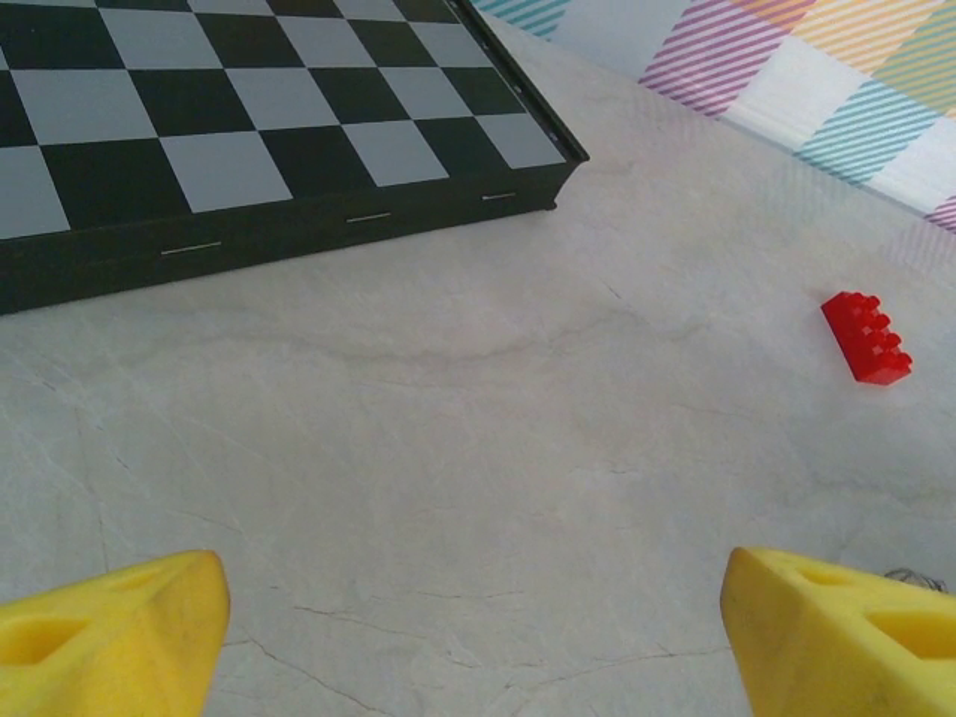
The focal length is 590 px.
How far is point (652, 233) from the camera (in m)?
0.39
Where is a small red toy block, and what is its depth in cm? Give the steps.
Pixel: (868, 342)
Edge pixels: (842, 293), (891, 382)
Apparent size = √((891 - 842)² + (382 - 293)²) = 102 px
Actual size ≈ 6.9 cm
Distance from the camera = focal length × actual size / apparent size = 590 × 6.9 / 102 = 39.9 cm
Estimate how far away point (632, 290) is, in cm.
35.5
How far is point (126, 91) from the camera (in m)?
0.24
